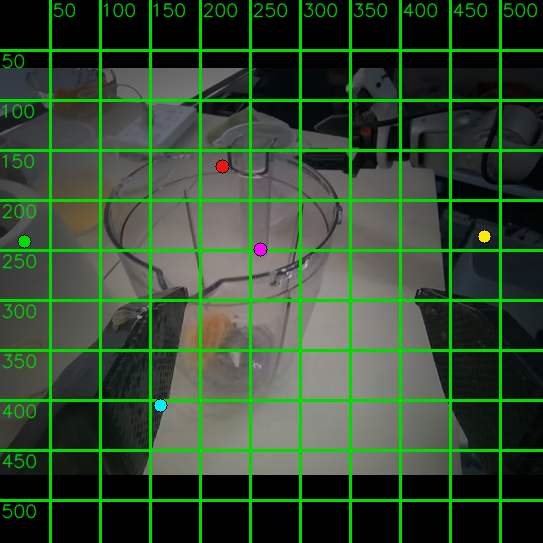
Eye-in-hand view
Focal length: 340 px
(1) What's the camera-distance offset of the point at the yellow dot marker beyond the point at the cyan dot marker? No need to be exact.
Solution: 105 centimetres
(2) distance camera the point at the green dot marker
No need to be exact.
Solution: 20 centimetres
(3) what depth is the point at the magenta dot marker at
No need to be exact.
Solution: 28 centimetres
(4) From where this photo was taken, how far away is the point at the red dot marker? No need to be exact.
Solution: 24 centimetres
